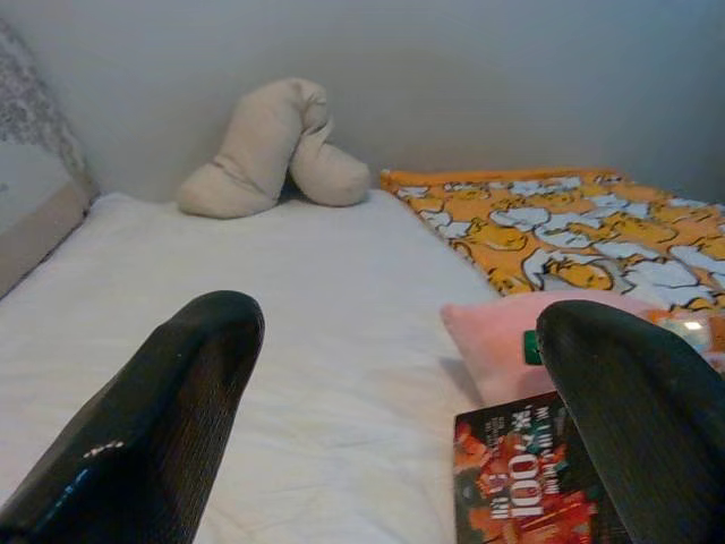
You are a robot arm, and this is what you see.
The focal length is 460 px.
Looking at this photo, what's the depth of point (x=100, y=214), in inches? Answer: approx. 41.2 in
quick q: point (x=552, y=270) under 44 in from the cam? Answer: yes
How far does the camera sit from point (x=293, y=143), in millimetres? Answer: approx. 1077 mm
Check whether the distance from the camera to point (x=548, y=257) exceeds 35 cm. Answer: yes
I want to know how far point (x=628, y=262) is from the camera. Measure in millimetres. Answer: approx. 812 mm
